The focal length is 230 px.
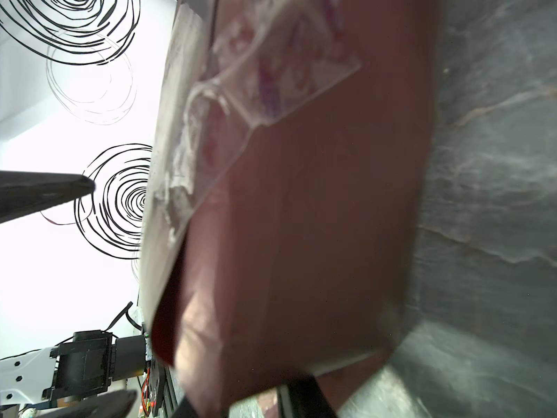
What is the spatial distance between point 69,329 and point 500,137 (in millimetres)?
886

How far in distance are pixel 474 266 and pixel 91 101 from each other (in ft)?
2.494

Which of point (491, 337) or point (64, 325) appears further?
point (64, 325)

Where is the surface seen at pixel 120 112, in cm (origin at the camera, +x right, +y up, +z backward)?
(-42.4, 24.1, -58.1)

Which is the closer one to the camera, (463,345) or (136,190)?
(463,345)

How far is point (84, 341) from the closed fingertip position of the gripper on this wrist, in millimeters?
430

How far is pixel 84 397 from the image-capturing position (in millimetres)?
58

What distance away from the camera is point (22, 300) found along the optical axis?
51.7 cm

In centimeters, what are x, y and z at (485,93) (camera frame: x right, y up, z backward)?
(6.5, 3.4, -8.2)

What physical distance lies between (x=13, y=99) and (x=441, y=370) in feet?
2.640

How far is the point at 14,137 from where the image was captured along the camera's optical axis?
47.0 centimetres

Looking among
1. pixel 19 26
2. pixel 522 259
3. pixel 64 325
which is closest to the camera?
pixel 522 259

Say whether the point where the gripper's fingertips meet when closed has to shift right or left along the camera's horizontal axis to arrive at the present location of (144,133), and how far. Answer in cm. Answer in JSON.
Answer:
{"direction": "left", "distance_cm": 36.9}

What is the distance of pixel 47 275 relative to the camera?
54.1 cm

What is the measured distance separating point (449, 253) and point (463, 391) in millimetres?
39

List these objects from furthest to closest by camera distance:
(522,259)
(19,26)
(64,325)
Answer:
1. (64,325)
2. (19,26)
3. (522,259)

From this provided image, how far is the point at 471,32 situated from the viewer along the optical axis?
8.6 centimetres

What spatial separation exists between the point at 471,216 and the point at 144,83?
74.5cm

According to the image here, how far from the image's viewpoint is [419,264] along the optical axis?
3.64 inches

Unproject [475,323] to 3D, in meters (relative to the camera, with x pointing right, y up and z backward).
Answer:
(0.060, -0.033, -0.079)

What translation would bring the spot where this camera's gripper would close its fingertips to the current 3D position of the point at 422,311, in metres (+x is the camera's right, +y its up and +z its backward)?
(0.061, 0.016, 0.004)

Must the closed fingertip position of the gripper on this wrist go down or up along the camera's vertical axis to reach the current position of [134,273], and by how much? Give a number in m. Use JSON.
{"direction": "down", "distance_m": 0.132}

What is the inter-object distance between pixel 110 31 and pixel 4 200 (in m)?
0.679

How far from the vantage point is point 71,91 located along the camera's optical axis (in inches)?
20.42

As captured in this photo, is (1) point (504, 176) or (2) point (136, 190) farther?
(2) point (136, 190)

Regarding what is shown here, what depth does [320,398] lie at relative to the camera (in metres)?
0.067

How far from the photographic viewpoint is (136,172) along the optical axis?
624mm
